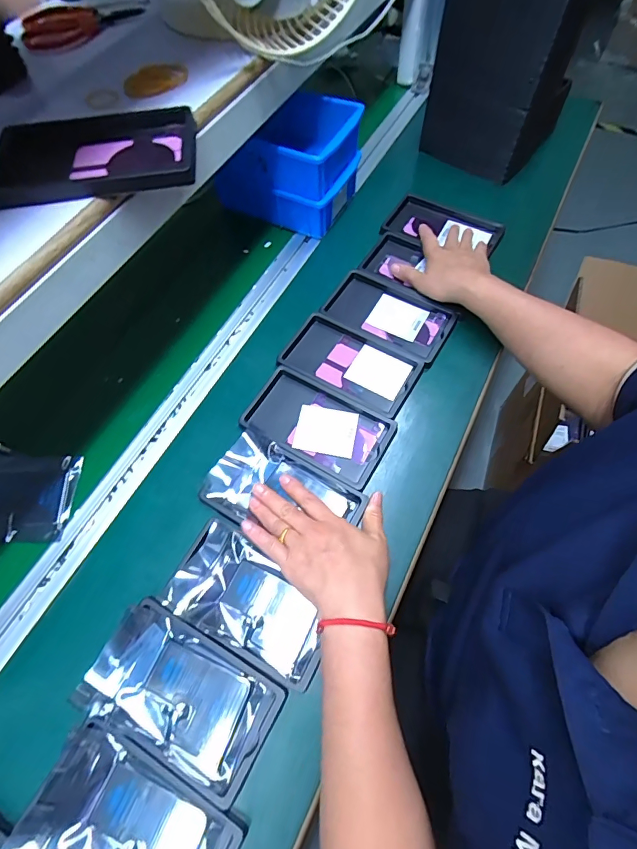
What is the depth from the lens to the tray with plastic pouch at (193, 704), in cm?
36.4
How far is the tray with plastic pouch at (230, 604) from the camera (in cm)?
39.4
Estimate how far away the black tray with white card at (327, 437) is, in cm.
47.2
